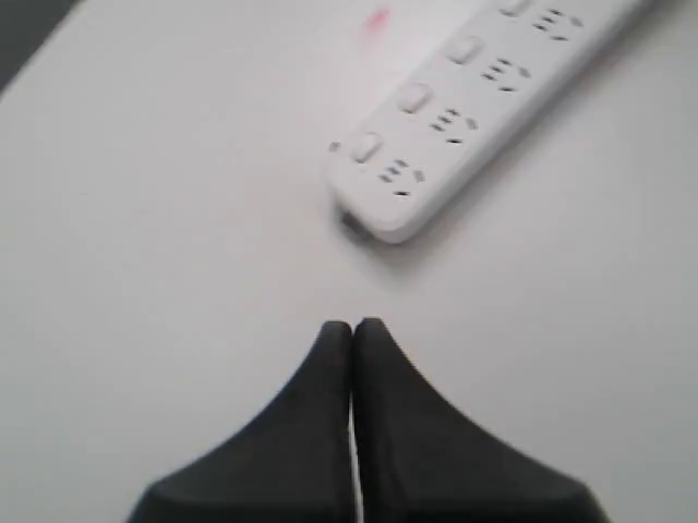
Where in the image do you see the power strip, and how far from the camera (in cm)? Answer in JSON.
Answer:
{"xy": [480, 98], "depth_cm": 30.5}

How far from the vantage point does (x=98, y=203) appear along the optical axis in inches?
16.11

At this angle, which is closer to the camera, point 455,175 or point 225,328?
point 455,175

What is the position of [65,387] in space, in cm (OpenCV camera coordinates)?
(-18.8, 10.0, 36.2)

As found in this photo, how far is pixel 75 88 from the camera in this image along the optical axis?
461 mm

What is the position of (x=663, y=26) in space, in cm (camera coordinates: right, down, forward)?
(18.9, -12.6, 32.4)

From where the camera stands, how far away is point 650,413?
260mm

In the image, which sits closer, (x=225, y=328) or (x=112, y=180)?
(x=225, y=328)

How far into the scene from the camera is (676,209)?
0.29m

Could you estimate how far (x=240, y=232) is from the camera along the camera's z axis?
36.0 centimetres

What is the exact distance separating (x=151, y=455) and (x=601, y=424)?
25.4cm

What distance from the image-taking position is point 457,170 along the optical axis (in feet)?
0.97

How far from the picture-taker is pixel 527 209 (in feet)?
1.01

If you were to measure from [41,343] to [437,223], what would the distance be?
28.7cm

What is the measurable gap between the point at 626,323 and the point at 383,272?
13.0cm

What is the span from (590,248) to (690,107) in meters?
0.10

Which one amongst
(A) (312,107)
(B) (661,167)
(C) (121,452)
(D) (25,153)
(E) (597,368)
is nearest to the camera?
(E) (597,368)

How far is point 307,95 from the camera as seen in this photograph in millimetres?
384
